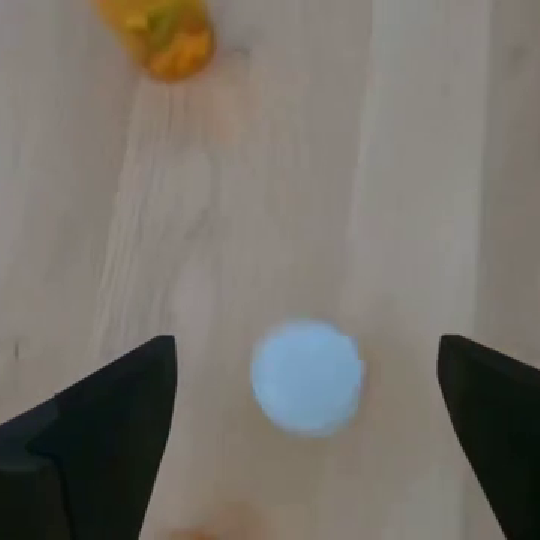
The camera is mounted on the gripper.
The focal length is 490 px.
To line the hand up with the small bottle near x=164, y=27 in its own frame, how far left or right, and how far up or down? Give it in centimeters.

left by 4.8 and up by 7.9

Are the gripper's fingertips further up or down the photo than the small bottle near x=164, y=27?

down

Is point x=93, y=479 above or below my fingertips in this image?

below

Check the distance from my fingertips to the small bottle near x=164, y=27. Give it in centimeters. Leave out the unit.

13.5

